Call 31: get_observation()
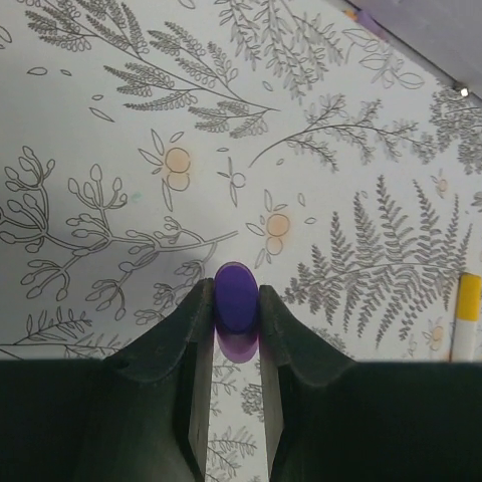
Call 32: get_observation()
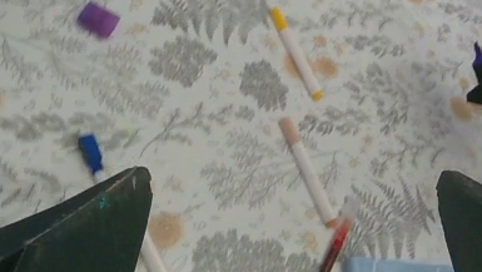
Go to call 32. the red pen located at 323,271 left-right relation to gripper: right
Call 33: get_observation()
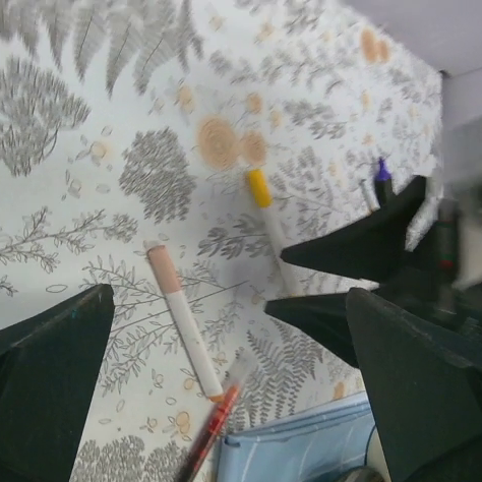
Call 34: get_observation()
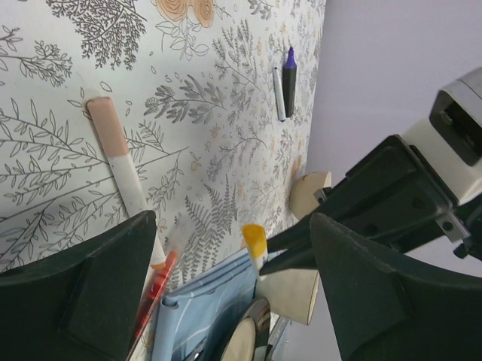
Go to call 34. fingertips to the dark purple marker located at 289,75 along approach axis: 29.9 centimeters
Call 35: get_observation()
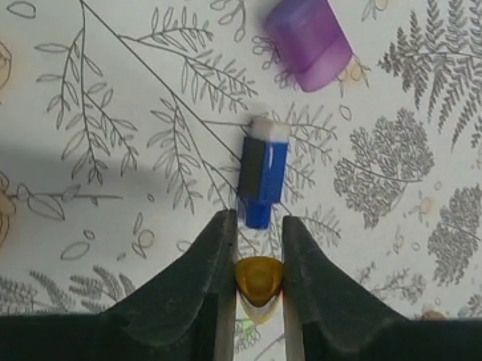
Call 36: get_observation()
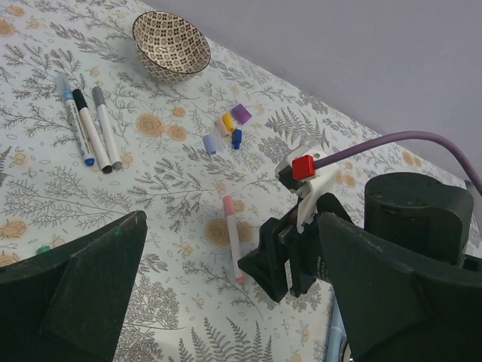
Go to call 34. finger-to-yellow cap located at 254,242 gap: 2.3 centimeters
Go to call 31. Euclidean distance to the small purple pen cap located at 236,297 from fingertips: 2.3 centimeters
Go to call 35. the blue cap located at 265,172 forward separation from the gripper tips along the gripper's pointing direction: 3.4 centimeters
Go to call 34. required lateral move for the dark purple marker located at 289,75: right
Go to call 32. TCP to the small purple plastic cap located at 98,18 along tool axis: 27.9 centimeters
